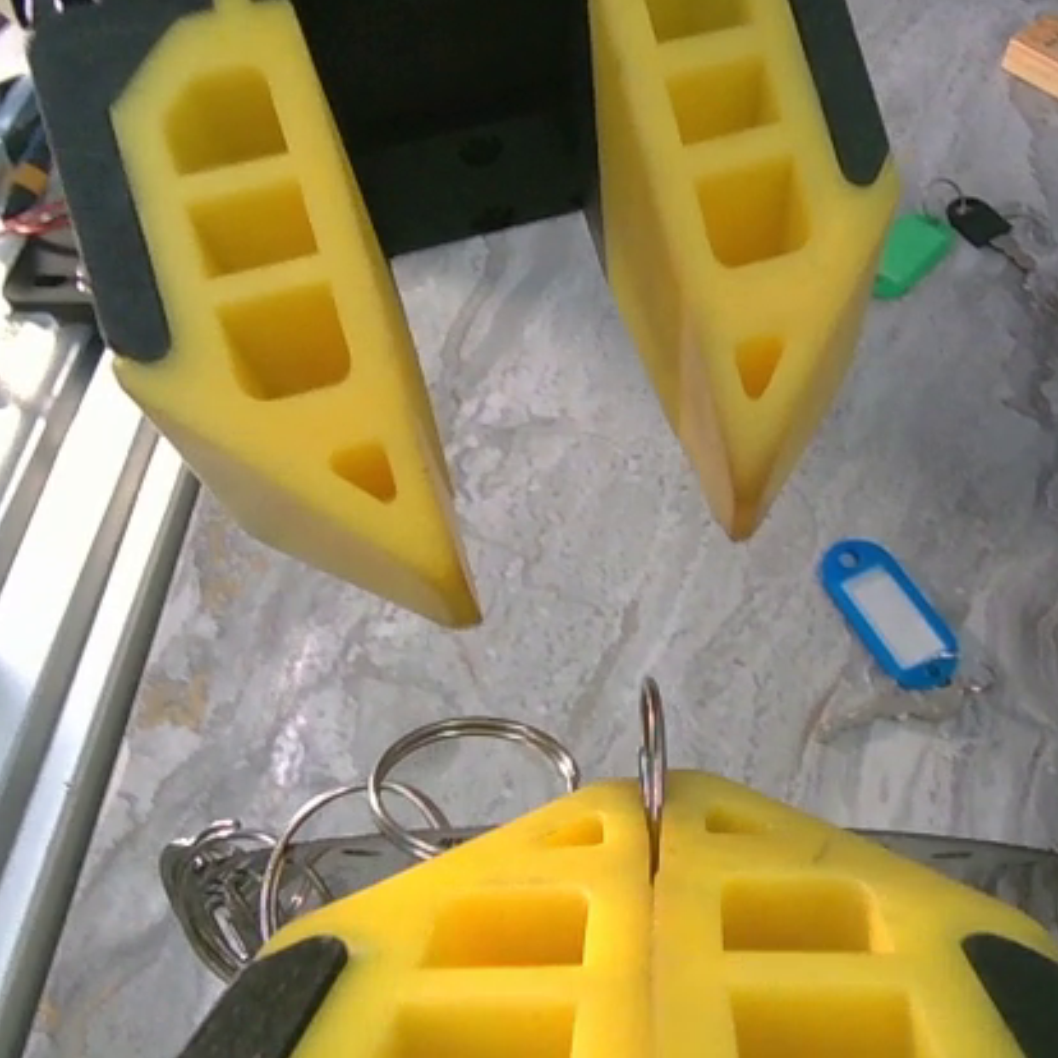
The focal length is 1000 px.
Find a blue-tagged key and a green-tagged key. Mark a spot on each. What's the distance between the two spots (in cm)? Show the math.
Blue-tagged key: at (888, 612), depth ~ 27.7 cm
Green-tagged key: at (916, 254), depth ~ 35.7 cm
Difference across the image ~ 11.9 cm
Depth difference = 35.7 - 27.7 = 8.0 cm
Total distance = sqrt(difference across the image**2 + depth difference**2) = sqrt(11.9**2 + 8.0**2) = 14.3 cm
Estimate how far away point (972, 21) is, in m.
0.448
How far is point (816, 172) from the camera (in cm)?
10.3
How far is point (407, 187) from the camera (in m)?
0.151
